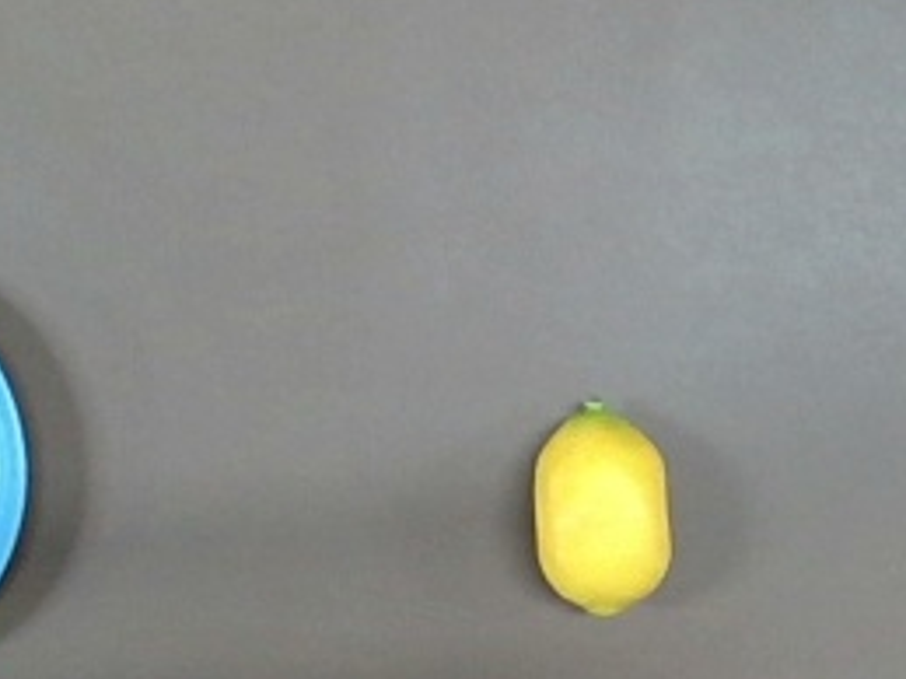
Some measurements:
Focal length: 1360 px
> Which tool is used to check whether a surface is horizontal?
A spirit level
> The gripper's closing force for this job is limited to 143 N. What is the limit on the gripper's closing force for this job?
143 N
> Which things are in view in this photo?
A yellow lemon and part of a blue object with a curved edge are in view on a grey surface.
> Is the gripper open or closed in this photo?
No gripper is visible.
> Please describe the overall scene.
The photo shows a plain grey surface that is mostly empty. A yellow lemon with a green tip lies on the lower right part of it, and a blue object with a curved edge is partly visible at the left. Soft shadows fall on the surface around both.
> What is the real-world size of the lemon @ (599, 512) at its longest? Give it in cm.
9.1 cm
